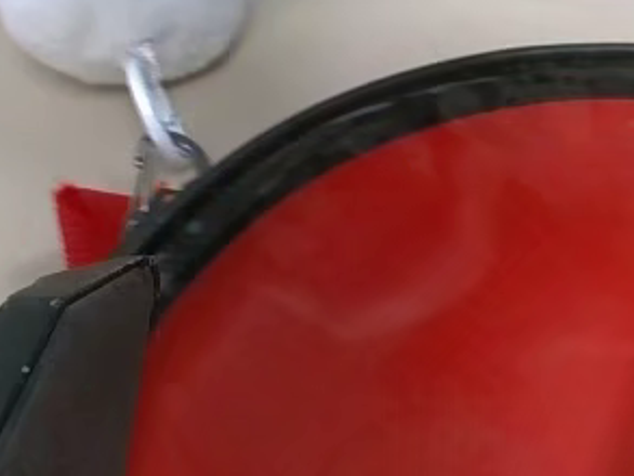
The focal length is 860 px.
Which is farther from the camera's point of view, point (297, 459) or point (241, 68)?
point (241, 68)

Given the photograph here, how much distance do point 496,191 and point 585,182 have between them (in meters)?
0.013

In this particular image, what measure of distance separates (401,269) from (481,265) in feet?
0.035

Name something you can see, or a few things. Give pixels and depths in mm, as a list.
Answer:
- metal clip (154, 122): 153 mm

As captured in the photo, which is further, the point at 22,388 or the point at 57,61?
the point at 57,61

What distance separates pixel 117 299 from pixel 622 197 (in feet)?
0.229

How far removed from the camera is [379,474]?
97mm

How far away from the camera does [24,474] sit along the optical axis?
2.61 inches

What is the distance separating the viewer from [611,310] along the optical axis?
10.7 centimetres

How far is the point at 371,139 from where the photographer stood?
0.414ft

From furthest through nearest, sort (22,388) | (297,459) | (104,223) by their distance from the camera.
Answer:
1. (104,223)
2. (297,459)
3. (22,388)

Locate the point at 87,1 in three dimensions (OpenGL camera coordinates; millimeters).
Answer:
(-41, 43, -155)

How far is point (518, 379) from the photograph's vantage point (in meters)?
0.102

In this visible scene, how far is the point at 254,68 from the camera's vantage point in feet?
0.577

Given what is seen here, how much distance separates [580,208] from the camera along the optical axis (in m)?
0.117

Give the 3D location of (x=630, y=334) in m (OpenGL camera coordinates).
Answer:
(0.039, -0.012, -0.104)

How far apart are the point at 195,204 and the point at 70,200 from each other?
0.030 m

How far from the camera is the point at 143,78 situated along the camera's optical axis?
6.28 inches
